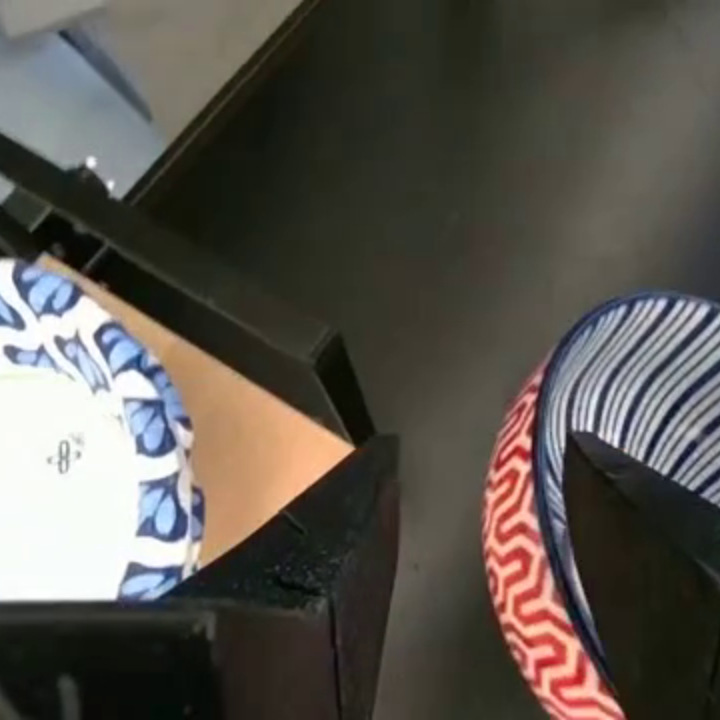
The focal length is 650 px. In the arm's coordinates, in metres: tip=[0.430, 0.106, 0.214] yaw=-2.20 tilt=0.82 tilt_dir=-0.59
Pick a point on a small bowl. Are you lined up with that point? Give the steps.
Small bowl: pixel (671, 377)
Where the gripper would land if lowered vertically: (493, 510)
Gap right in the picture ≈ 0.053 m
Gap up in the picture ≈ 0.044 m
Picture right, in the arm's axes = (cos(yaw), sin(yaw)) = (cos(-2.20), sin(-2.20)) = (-0.589, -0.808)
Picture up, in the arm's axes = (-sin(yaw), cos(yaw)) = (0.808, -0.589)
Move = gap right × picture right + gap up × picture up = 0.053 × (-0.589, -0.808) + 0.044 × (0.808, -0.589) = (0.004, -0.069) m
New position = tip + move = (0.430, 0.106) + (0.004, -0.069) = (0.434, 0.037) m
Distance to move = √(0.004² + (-0.069)²) = 0.069 m
Lined up (within 0.02 m)? 0.069 ≥ 0.02, so no
